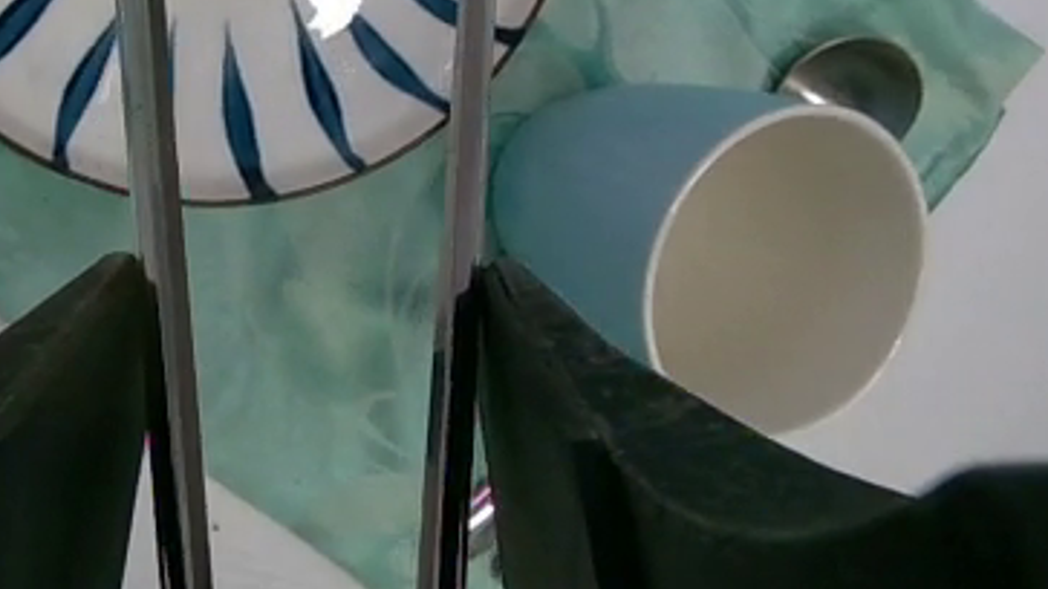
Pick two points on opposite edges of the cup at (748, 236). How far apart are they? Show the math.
True size ≈ 10.9 cm
Endpoints: (542, 113), (903, 330)
Size in the image = sqrt((903 - 542)^2 + (330 - 113)^2) = 421 px
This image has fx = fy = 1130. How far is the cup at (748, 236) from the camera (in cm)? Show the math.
Distance from the camera = focal length * true size / size in the image = 1130 * 10.9 / 421 = 29.3 cm
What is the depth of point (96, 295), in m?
0.129
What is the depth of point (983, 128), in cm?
39.1
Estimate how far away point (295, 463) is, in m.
0.337
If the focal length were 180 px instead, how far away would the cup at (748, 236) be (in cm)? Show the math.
Distance from the camera = focal length * true size / size in the image = 180 * 10.9 / 421 = 4.7 cm
